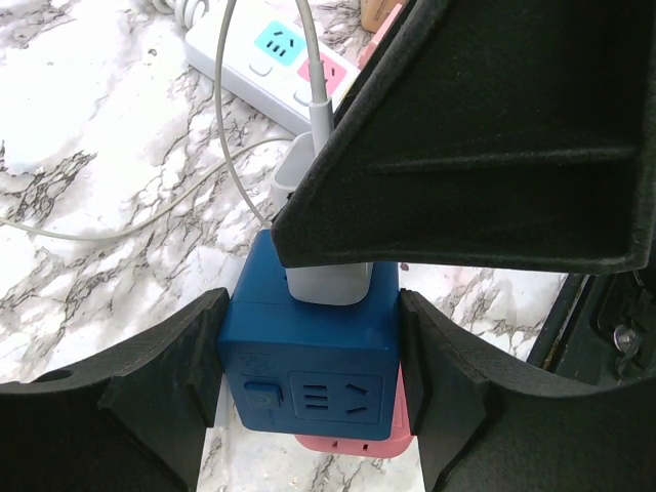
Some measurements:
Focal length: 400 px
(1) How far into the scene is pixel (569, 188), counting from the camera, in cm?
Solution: About 8.0 centimetres
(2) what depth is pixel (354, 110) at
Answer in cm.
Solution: About 8.2 centimetres
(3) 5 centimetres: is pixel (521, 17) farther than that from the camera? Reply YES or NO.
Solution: YES
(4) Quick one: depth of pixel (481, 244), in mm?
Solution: About 90 millimetres
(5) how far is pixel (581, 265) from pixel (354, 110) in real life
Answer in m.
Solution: About 0.055 metres
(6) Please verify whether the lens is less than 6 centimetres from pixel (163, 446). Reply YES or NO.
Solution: NO
